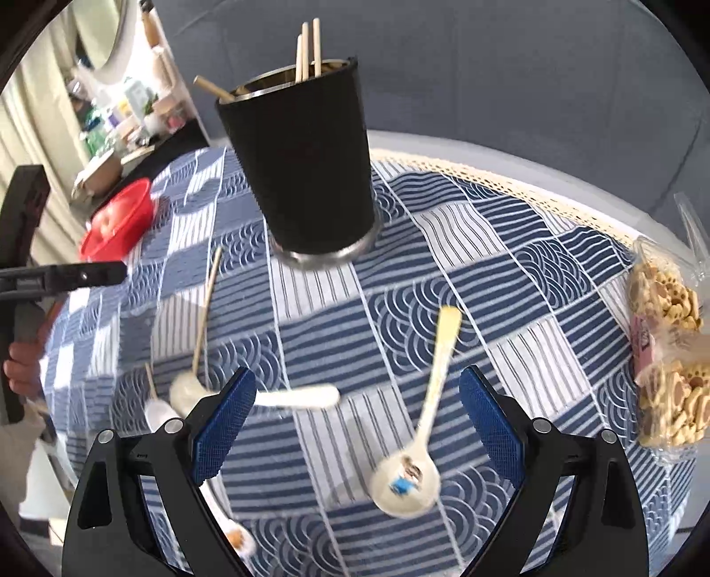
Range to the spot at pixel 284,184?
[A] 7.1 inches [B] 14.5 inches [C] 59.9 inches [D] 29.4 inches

A

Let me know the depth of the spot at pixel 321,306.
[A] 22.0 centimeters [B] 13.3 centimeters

A

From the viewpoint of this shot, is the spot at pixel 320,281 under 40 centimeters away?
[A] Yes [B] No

A

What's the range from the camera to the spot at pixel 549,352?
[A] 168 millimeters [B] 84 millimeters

A

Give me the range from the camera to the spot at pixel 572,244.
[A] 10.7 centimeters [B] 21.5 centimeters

B

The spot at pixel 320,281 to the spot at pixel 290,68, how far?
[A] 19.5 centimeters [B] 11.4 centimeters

A

